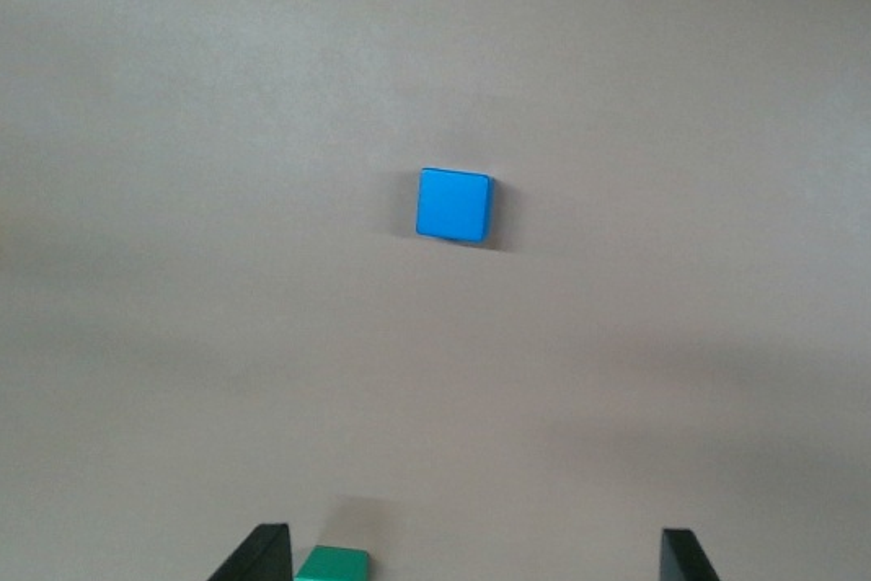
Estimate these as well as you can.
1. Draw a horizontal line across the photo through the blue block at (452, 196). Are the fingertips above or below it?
below
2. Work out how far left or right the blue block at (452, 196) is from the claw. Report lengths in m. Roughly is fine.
left by 0.04 m
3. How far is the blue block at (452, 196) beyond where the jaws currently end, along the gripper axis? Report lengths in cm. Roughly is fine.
approx. 31 cm
